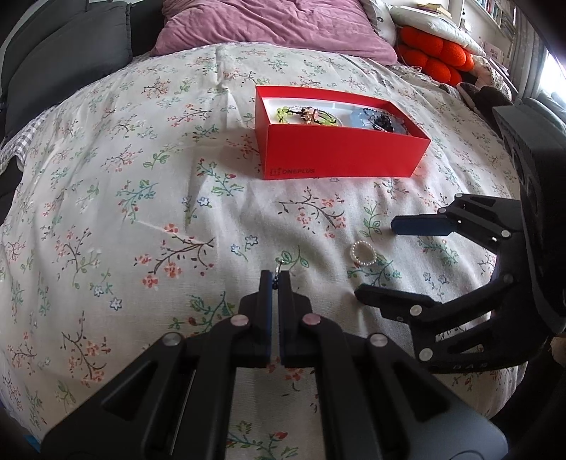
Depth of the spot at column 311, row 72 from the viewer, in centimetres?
About 34.7 centimetres

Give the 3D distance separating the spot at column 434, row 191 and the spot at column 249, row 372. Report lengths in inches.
About 10.3 inches

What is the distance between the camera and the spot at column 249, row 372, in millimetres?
About 102 millimetres

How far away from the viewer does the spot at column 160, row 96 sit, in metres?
About 0.291 metres

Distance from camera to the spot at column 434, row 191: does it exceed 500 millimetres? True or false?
False

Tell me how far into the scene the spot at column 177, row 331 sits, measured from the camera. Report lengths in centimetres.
About 11.2 centimetres

